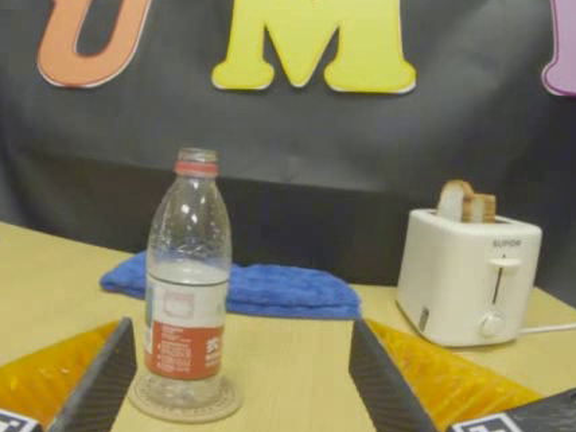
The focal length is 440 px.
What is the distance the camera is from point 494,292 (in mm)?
439

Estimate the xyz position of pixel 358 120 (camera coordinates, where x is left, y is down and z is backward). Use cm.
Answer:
(-11.7, -17.3, -68.3)

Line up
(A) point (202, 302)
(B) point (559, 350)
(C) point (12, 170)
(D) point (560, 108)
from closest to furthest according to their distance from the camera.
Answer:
1. (A) point (202, 302)
2. (B) point (559, 350)
3. (D) point (560, 108)
4. (C) point (12, 170)

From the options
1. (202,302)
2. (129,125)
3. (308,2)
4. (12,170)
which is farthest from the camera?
(12,170)

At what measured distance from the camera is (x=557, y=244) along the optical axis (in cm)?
62.7

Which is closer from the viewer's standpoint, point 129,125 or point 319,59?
point 319,59

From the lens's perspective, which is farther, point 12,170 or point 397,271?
point 12,170

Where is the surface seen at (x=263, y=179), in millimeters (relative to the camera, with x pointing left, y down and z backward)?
(42, -70, -739)

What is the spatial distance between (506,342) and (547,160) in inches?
13.02

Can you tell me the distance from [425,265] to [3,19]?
1.296 m

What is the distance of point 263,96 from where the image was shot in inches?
28.64

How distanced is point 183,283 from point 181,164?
9.5 centimetres

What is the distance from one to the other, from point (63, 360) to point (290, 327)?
42.8 cm

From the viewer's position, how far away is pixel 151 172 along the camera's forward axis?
807 millimetres

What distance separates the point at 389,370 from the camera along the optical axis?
119 millimetres

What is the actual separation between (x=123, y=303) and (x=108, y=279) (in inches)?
2.16

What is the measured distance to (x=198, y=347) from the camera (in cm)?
30.3

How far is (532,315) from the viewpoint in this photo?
55.1 centimetres

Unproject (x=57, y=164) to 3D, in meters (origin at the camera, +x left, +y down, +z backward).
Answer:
(0.527, -0.115, -0.889)

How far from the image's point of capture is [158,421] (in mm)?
288

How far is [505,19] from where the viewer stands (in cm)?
57.4

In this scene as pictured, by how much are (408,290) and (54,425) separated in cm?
56.5

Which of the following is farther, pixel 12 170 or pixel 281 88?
pixel 12 170
